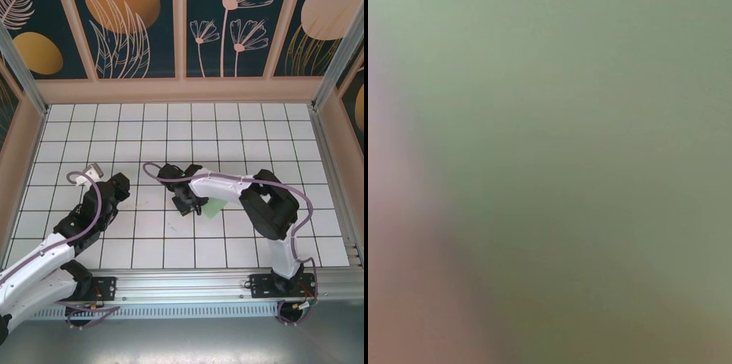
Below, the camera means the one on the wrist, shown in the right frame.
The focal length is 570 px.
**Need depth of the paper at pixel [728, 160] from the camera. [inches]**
3.6 inches

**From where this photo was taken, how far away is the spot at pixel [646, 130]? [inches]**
3.4 inches

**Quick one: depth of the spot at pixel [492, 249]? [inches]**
3.4 inches

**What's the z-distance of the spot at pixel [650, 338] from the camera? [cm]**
9.4 centimeters

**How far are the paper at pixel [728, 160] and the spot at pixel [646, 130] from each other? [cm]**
1.5 centimeters

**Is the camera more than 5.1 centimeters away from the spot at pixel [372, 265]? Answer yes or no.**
yes

